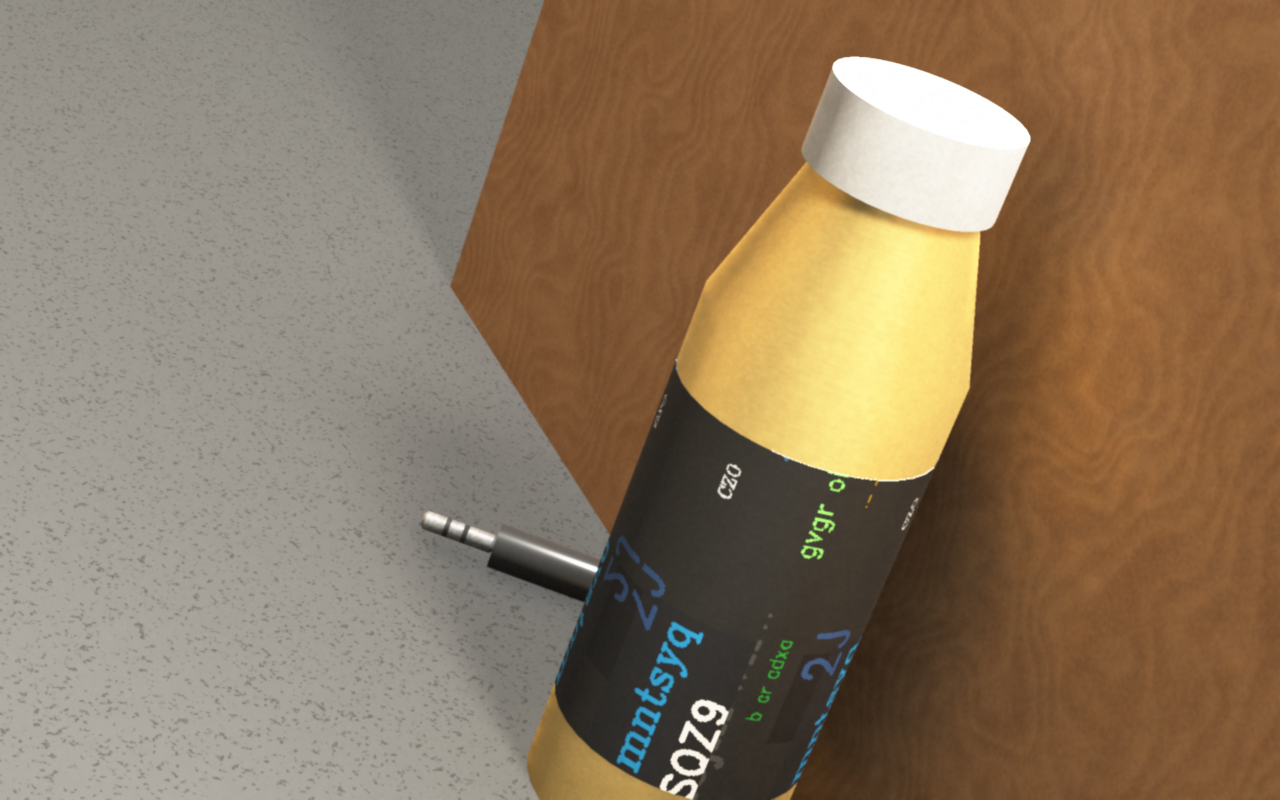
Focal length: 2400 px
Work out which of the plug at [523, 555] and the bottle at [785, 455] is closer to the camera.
the bottle
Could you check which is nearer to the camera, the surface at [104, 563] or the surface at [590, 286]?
the surface at [104, 563]
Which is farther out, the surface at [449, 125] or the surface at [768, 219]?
the surface at [449, 125]
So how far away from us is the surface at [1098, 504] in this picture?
34.0 centimeters
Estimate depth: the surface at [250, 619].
40.0 centimeters
